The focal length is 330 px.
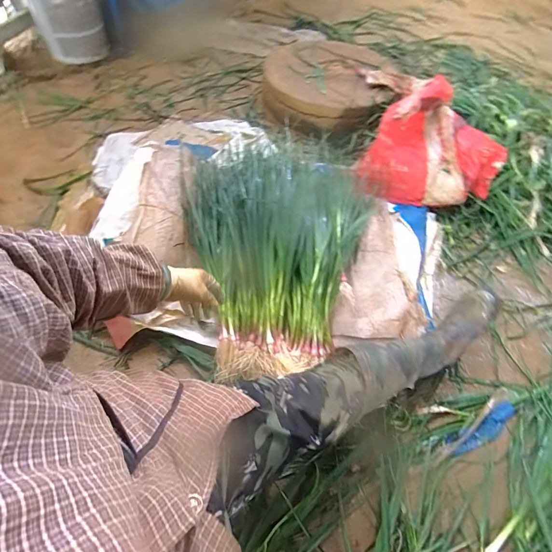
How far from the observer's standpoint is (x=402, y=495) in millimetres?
687

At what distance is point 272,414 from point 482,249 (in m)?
0.93

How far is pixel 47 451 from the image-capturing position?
0.19m

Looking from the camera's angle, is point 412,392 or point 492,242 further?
point 492,242

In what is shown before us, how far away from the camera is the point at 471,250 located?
1.05 metres

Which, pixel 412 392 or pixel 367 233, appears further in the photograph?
pixel 367 233

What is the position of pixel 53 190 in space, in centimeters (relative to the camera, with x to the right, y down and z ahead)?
(-70.3, -26.9, 104.7)

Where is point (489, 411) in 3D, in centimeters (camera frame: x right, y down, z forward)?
(50.0, 31.7, 77.6)

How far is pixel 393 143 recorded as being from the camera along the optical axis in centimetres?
105.2

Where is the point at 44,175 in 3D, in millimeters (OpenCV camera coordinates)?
(-750, -326, 1074)

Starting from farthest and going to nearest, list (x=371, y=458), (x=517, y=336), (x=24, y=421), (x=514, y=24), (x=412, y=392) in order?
(x=514, y=24) → (x=517, y=336) → (x=412, y=392) → (x=371, y=458) → (x=24, y=421)

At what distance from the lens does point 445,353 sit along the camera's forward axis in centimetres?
73.6

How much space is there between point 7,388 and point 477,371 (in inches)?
37.93

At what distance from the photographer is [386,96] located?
1243 mm

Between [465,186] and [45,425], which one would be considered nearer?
[45,425]

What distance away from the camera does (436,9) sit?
6.452ft

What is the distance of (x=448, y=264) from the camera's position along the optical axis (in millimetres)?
1019

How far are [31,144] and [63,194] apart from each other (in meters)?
0.28

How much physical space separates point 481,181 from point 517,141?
200 mm

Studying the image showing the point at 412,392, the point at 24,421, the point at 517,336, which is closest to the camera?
the point at 24,421

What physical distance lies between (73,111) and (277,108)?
2.536 feet

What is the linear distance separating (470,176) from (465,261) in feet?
0.85

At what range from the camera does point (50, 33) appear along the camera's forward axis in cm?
137.7
